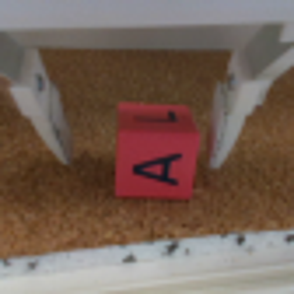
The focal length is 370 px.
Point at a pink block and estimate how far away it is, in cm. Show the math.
Position in the image: (159, 148)
Endpoints: (117, 148), (194, 153)
Size in pixels = √((194 - 117)² + (153 - 148)²) = 77 px
Actual size ≈ 3.3 cm
Distance from the camera = focal length · actual size / size in pixels = 370 · 3.3 / 77 = 15.9 cm
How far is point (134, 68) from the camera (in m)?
0.36
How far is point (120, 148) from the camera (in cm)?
15.5
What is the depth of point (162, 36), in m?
0.44
